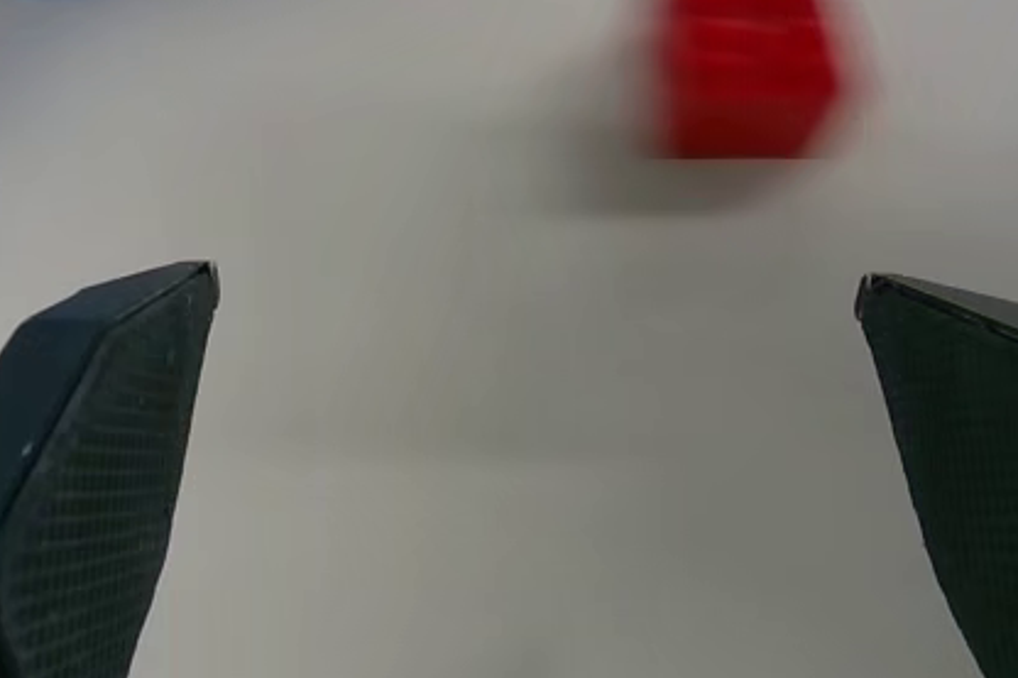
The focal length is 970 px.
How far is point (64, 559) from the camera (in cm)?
6.5
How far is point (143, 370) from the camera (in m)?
0.079
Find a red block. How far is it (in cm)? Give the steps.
Location: (745, 52)
Endpoints: (652, 55), (847, 55)
Size in the image = 847 - 652 = 195 px
Physical size: about 3.2 cm
Distance = focal length * physical size / size in the image = 970 * 3.2 / 195 = 15.9 cm
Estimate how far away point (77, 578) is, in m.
0.066
